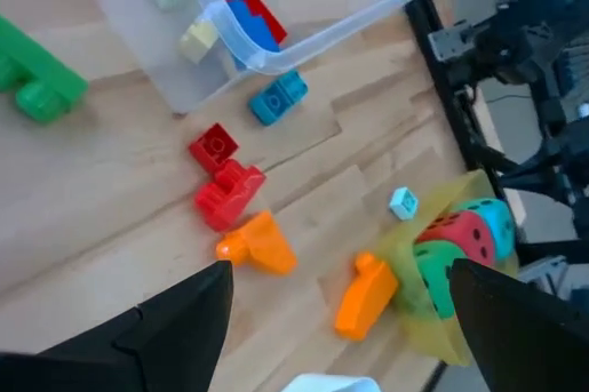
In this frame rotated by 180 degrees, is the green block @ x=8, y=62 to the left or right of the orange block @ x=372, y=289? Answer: Right
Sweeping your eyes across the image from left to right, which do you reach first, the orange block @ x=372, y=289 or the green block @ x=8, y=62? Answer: The green block
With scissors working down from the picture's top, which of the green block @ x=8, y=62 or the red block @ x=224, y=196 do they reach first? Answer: The green block
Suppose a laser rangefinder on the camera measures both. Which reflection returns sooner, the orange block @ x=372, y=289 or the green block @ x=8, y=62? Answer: The green block
